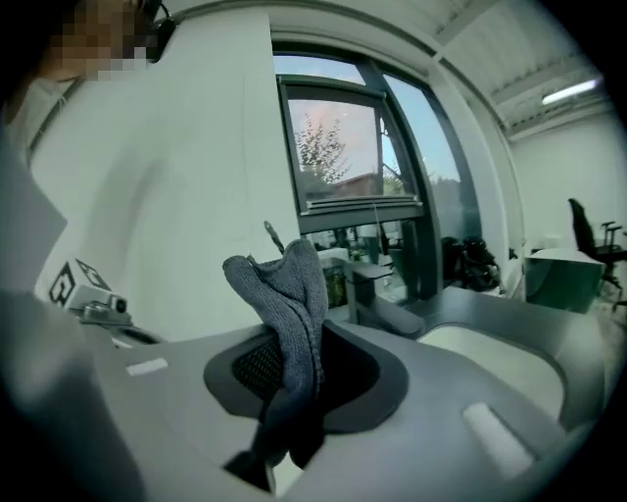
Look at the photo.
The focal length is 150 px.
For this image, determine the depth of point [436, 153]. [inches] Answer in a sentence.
From the lens, point [436, 153] is about 35.6 in away.
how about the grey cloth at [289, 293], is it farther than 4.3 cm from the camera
yes
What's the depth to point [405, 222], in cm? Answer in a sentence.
In this image, the depth of point [405, 222] is roughly 87.5 cm.
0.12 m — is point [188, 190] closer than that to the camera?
no
